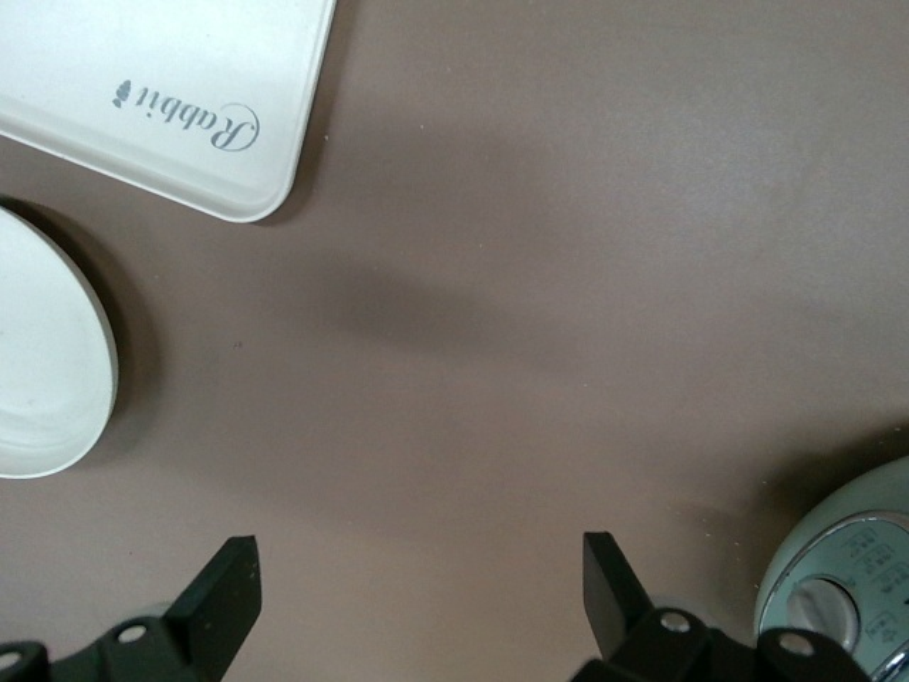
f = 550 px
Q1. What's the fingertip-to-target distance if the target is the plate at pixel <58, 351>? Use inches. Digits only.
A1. 13.3

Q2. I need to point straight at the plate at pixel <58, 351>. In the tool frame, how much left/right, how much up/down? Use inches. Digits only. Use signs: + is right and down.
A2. -10.2, -1.2

